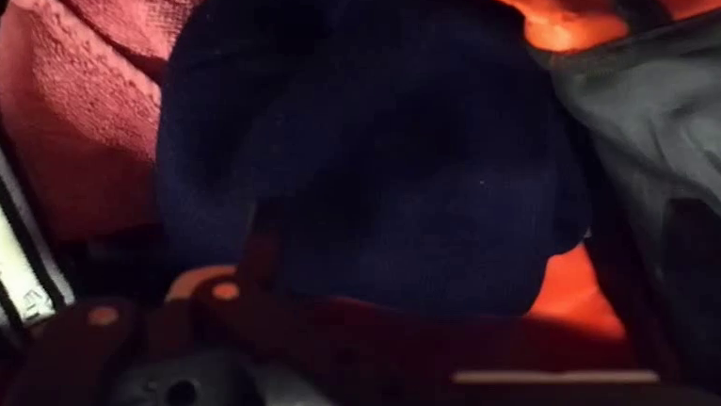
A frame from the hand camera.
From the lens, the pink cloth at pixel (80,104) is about 27 cm away.
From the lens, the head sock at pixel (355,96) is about 24 cm away.
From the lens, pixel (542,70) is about 26 cm away.
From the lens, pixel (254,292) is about 12 cm away.
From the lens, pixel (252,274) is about 12 cm away.
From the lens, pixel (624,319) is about 38 cm away.
